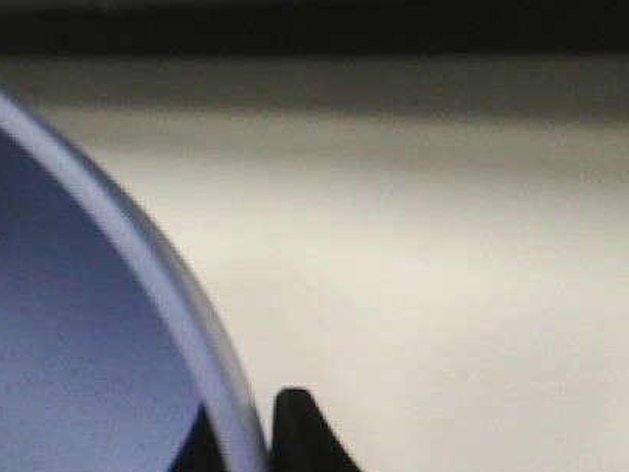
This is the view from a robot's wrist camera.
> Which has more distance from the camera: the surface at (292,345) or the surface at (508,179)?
The surface at (292,345).
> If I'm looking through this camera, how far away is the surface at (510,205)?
11.9 inches.
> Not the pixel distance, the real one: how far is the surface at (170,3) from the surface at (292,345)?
6.6 inches.
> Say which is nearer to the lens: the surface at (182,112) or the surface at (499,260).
The surface at (499,260).
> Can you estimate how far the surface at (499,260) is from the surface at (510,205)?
0.9 inches.
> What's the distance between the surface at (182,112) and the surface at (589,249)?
7.4 inches.
